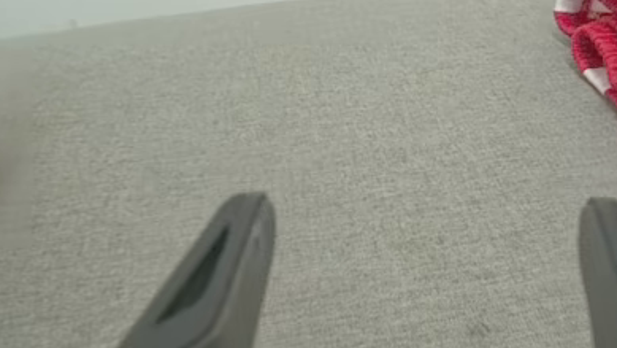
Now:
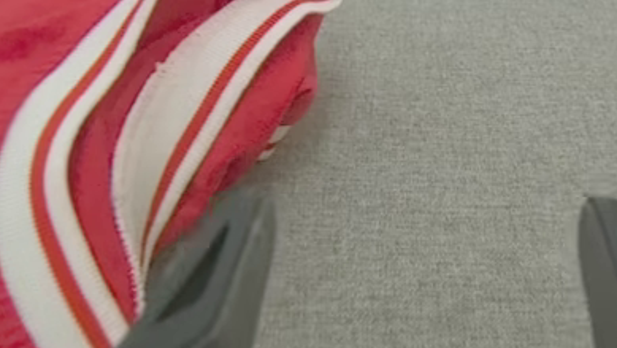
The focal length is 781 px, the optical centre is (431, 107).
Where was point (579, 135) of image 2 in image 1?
[346, 164]
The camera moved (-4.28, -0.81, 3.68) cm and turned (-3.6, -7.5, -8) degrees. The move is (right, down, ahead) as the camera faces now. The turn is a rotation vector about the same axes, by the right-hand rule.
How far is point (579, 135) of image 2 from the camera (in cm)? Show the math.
In image 1: (346, 164)
Lens distortion: small
Without the rotation = (346, 164) rotated by (3.6, 7.5, 8) degrees = (445, 110)
Disparity in x = 445 - 579 = -134 px
Pixels from centre = 445 - 431 = 14 px
Depth = (focal length × move right - pixels from centre × move ahead) / disparity = (781 × (-4.28) - 14 × 3.68) / (-134) = (-3342.68 - 51.52) / (-134) = -3394.2 / (-134) = 25.3 cm
